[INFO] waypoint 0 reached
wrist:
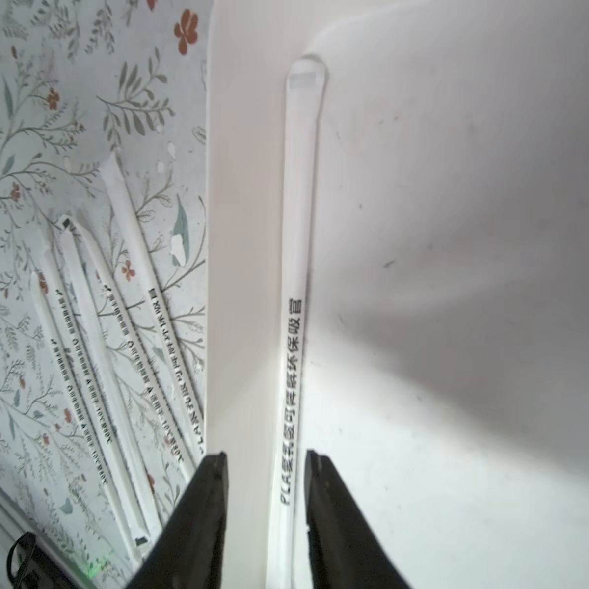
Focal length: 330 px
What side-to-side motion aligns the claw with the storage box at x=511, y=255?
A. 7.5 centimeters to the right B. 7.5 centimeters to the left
A.

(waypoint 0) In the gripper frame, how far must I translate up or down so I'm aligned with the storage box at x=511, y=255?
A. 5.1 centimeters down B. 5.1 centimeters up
B.

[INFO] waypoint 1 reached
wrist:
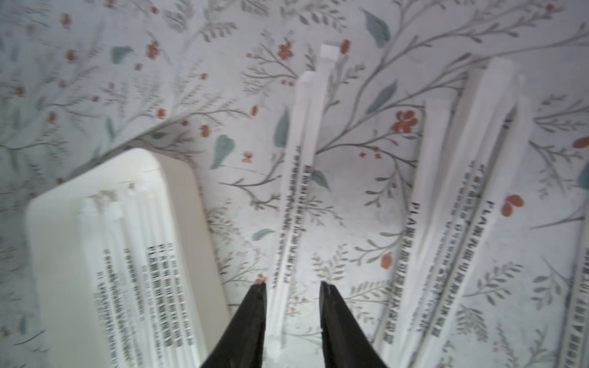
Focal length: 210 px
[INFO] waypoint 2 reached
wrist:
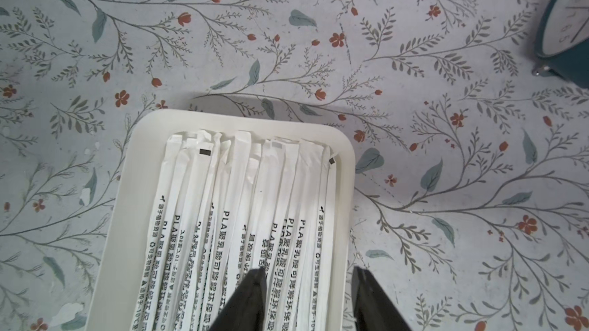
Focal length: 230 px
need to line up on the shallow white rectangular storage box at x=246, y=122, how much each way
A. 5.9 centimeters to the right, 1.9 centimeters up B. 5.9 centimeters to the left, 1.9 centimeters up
B.

